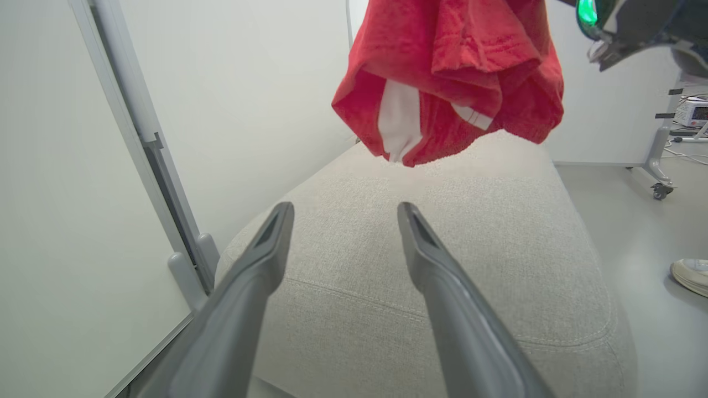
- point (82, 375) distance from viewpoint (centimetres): 44.7
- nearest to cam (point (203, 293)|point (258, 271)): point (258, 271)
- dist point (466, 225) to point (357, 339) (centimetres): 20.2
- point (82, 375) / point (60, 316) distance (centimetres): 12.4
